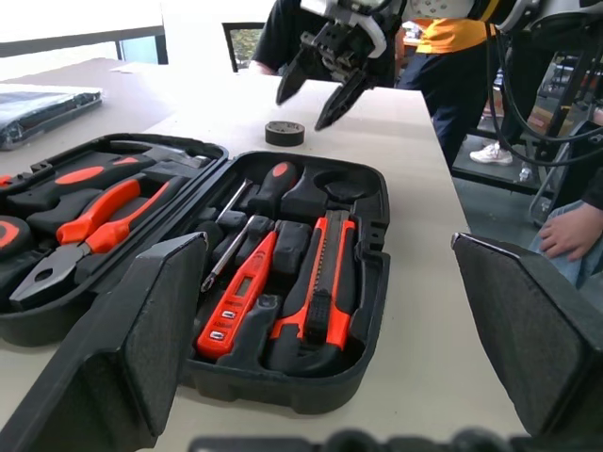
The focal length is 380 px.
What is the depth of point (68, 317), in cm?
19.2
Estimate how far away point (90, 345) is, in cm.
5.8
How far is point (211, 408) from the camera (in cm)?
17.1
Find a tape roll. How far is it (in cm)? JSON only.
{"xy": [285, 133], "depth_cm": 46.3}
